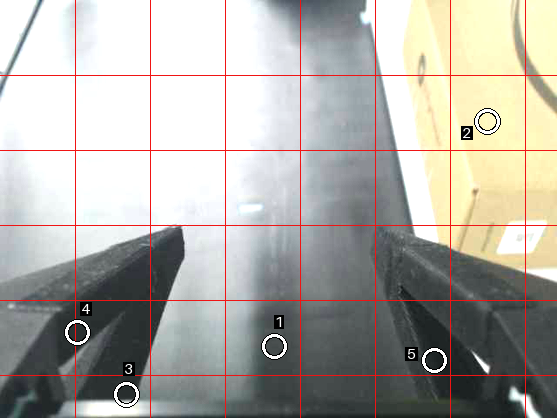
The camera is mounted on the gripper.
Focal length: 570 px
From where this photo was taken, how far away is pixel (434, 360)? 12.0 cm
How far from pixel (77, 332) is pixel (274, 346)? 30.6 cm
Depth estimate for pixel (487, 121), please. 31.6 cm
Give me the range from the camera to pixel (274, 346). 39.0 cm
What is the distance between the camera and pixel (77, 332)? 9.3 cm
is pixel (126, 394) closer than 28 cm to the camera yes
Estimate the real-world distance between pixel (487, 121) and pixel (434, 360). 22.9 cm
